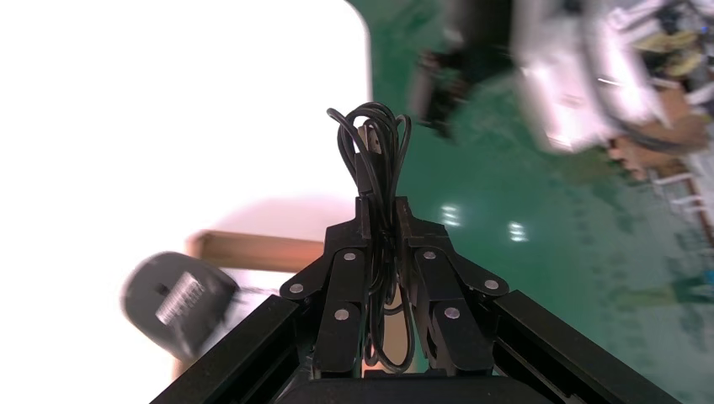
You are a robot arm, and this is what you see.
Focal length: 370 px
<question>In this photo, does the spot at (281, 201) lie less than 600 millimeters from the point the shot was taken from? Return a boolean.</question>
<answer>True</answer>
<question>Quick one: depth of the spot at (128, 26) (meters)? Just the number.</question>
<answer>0.361</answer>
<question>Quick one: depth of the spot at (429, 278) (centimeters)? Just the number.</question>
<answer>10.3</answer>
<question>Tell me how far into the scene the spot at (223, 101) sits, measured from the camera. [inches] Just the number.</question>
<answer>16.2</answer>
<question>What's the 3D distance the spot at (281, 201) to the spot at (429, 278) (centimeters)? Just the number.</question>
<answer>34.8</answer>
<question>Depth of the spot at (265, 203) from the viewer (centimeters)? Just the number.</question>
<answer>41.8</answer>
